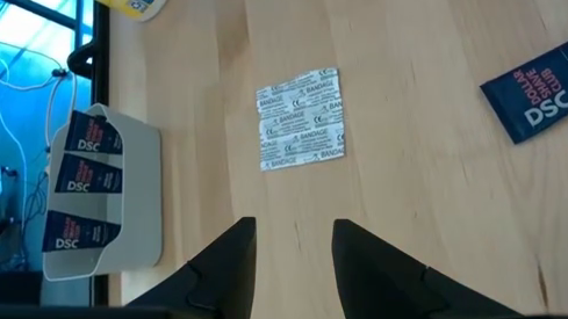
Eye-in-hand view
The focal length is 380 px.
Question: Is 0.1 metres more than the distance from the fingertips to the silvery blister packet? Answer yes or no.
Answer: no

